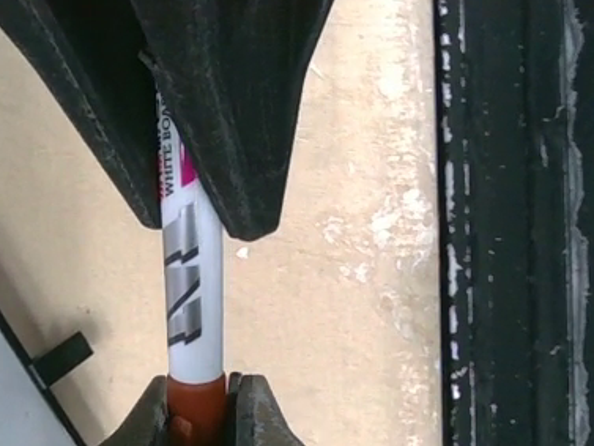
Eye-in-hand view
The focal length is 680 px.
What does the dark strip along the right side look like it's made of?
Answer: Painted metal or wood, with worn paint
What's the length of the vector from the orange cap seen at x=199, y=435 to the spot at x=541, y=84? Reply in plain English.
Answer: Best guess: 28.6 centimeters.
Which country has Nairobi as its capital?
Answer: Kenya
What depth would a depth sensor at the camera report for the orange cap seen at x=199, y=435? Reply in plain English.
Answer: Roughly 11.7 centimeters from the viewpoint.
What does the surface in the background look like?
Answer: It is a pale beige surface with some shiny, reflective patches.
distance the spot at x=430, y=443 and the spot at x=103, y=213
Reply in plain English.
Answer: Roughly 19.7 centimeters in a straight line.
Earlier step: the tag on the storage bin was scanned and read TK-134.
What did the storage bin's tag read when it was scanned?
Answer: The storage bin's tag read TK-134.
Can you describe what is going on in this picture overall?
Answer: Black gripper fingers reach in from the top, around one end of a white marker with a reddish-brown end at the bottom of the view. Behind it is a pale beige surface with some shiny patches. A dark, scuffed strip runs down the right side, and part of a light grey object with a black edge shows at the lower left.
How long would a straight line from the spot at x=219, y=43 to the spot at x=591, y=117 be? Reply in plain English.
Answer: 30.3 centimeters
